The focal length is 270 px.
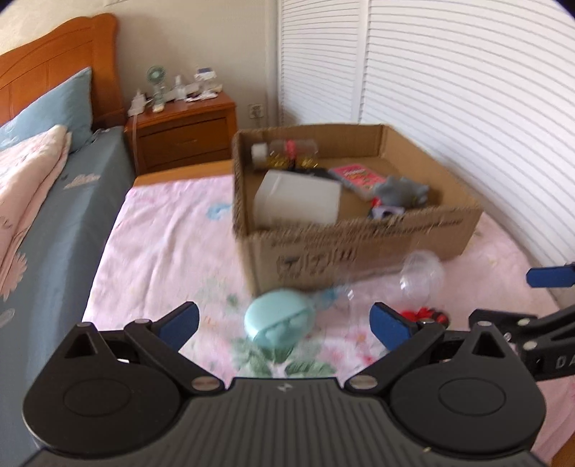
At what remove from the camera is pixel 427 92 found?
1.633 feet

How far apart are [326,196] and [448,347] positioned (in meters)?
0.21

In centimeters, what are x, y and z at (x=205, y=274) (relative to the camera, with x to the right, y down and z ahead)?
(-8.3, 3.6, 27.0)

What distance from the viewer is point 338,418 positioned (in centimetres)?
4.7

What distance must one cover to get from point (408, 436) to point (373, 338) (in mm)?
188

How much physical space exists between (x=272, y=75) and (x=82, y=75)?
1.01 meters

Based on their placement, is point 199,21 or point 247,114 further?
point 247,114

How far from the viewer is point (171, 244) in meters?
0.30

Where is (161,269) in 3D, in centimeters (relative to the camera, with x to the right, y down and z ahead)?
(-13.6, 3.2, 27.3)

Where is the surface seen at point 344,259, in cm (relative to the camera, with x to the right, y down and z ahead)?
(5.1, 1.6, 22.9)

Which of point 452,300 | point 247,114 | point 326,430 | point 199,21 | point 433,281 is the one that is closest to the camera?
point 326,430

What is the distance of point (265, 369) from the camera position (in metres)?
0.20

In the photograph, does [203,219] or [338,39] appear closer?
[203,219]

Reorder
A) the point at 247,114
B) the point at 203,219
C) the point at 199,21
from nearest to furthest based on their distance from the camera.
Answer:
the point at 203,219
the point at 199,21
the point at 247,114

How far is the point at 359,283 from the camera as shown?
0.26 metres

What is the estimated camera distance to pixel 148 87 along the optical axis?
108.5 centimetres

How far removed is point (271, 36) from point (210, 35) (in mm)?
327

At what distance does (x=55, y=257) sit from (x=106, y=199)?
292 mm

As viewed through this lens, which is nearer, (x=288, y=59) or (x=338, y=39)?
(x=338, y=39)

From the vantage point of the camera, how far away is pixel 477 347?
0.07 metres

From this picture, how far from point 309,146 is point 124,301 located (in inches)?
12.26

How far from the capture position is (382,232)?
216 millimetres

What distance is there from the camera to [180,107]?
38.23 inches
